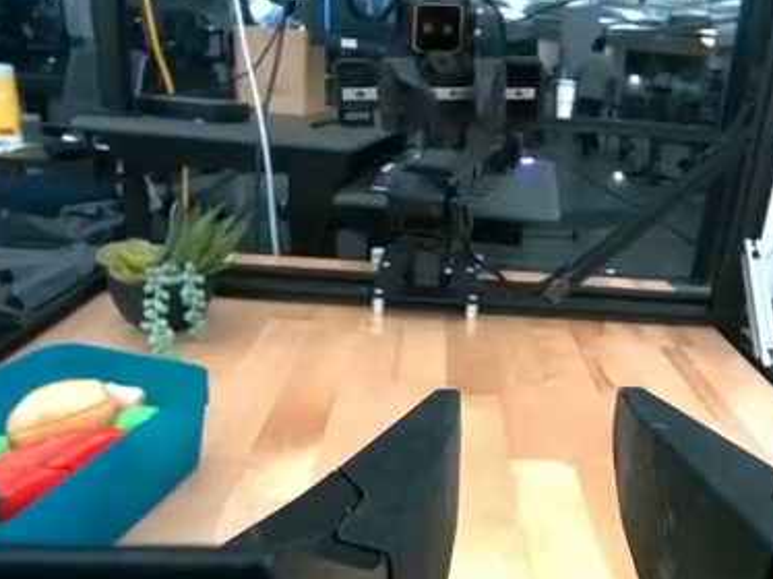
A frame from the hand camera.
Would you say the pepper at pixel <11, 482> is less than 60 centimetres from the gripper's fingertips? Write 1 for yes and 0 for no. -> 1
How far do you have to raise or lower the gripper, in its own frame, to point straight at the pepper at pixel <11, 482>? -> down by 14.1 centimetres
